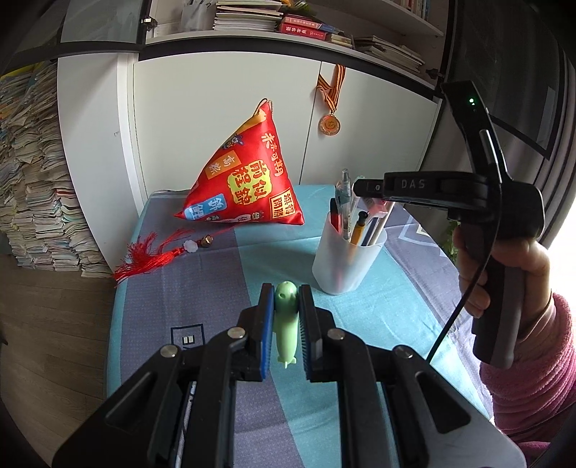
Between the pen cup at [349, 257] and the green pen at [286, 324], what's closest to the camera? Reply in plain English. That would be the green pen.
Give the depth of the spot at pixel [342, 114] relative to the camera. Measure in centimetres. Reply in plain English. Somewhere near 60 cm.
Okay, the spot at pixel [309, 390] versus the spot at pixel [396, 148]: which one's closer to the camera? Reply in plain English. That would be the spot at pixel [309, 390].
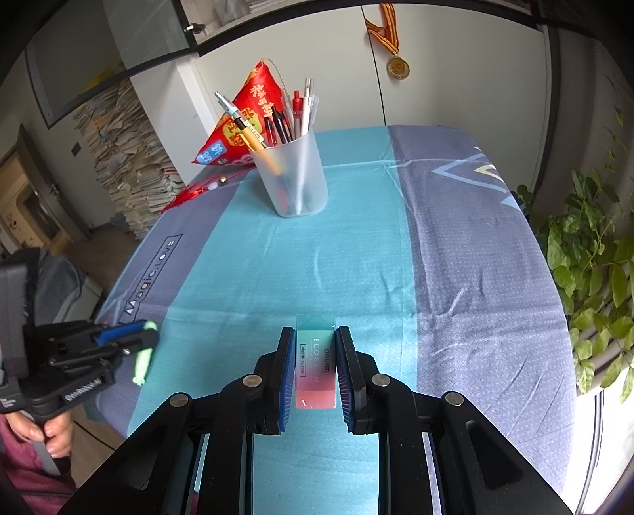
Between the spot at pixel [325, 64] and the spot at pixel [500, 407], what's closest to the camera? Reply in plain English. That would be the spot at pixel [500, 407].
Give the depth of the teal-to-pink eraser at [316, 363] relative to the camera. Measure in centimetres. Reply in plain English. Somewhere near 11 cm.
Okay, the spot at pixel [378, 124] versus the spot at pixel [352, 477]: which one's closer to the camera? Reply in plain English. That would be the spot at pixel [352, 477].
